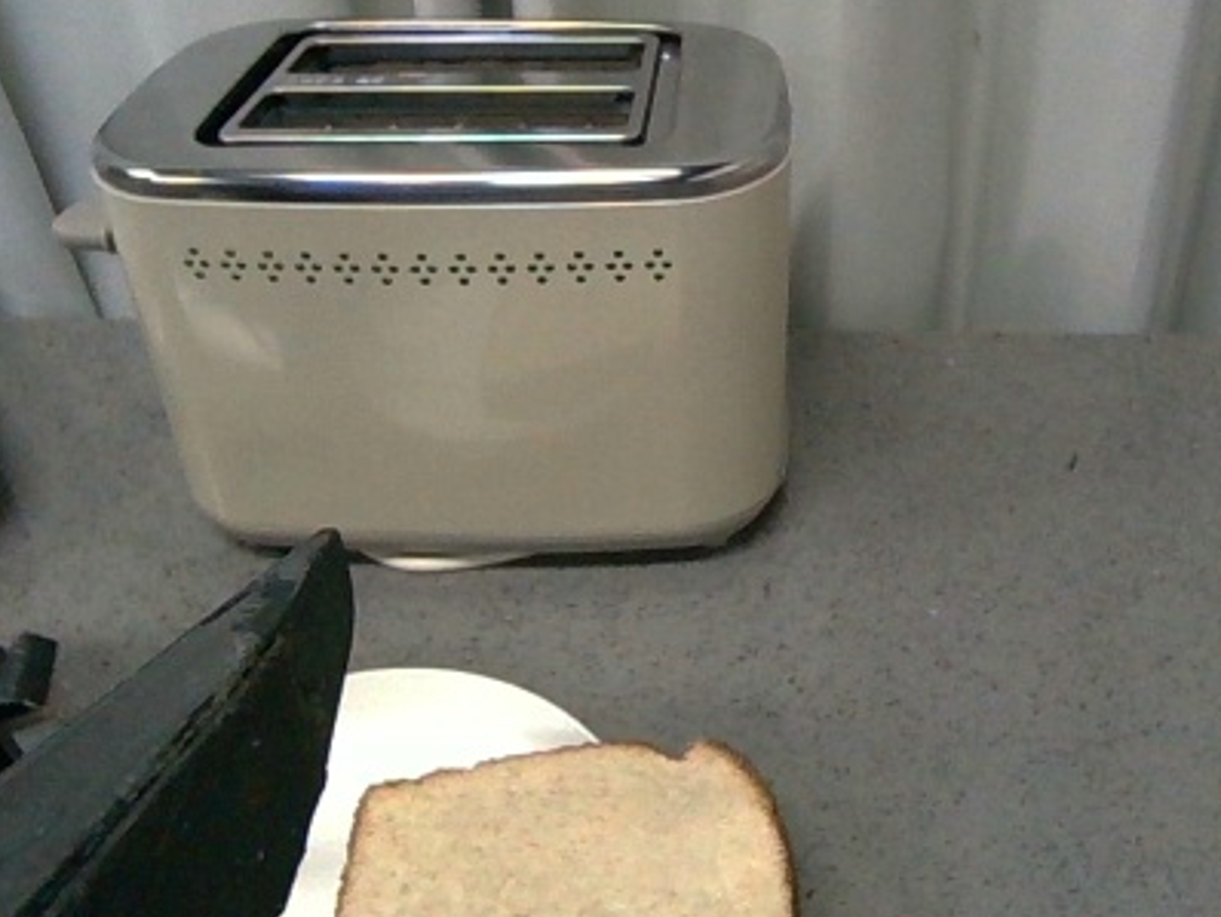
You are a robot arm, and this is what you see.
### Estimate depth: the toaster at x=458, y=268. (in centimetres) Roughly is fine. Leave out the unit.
42

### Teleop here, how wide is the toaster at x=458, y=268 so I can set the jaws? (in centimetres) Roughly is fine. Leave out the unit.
23

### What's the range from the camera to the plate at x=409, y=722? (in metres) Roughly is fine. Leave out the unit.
0.42

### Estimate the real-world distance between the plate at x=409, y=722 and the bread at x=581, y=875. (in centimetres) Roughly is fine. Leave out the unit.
10

